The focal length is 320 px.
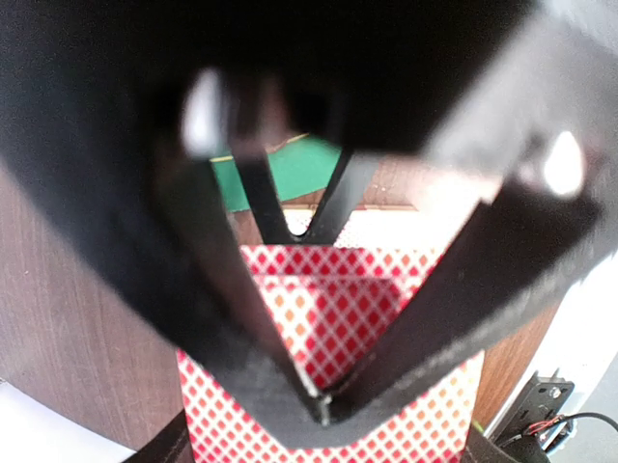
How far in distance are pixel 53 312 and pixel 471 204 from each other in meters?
0.400

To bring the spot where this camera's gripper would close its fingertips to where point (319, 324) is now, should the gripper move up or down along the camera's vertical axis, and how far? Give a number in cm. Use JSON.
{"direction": "up", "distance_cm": 3.7}

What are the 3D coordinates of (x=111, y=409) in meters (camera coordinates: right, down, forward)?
(-0.243, 0.198, 0.295)

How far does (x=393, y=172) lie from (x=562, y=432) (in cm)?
40.4

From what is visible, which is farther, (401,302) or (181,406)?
(181,406)

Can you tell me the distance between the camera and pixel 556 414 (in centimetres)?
26.3

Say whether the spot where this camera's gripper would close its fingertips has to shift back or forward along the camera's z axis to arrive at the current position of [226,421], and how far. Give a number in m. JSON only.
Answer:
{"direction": "back", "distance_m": 0.031}

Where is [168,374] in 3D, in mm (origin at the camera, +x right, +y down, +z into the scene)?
(-141, 126, 269)

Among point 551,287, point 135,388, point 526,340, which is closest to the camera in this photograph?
point 551,287

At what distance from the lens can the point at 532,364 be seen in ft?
0.823

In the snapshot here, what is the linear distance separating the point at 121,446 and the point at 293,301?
451mm

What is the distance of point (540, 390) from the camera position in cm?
25.1

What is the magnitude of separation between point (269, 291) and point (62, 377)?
1.343ft

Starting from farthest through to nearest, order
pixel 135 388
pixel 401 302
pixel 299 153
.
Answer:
pixel 135 388, pixel 299 153, pixel 401 302

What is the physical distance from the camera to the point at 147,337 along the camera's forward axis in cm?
25.6

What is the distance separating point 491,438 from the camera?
0.278 m

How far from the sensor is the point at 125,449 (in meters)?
0.326

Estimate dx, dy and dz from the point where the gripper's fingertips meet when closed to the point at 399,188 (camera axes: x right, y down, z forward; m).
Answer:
(0.053, -0.088, 0.116)

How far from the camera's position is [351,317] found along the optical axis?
0.060 metres

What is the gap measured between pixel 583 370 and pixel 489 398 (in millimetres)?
119

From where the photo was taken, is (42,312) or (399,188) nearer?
(399,188)

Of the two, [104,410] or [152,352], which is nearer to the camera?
[152,352]

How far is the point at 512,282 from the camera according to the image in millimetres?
31

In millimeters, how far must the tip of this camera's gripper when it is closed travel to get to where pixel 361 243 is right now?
122

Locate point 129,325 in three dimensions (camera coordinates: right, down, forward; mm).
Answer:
(-169, 76, 254)

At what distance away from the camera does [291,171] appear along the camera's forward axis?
20.7cm

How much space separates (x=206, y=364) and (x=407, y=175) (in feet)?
0.639
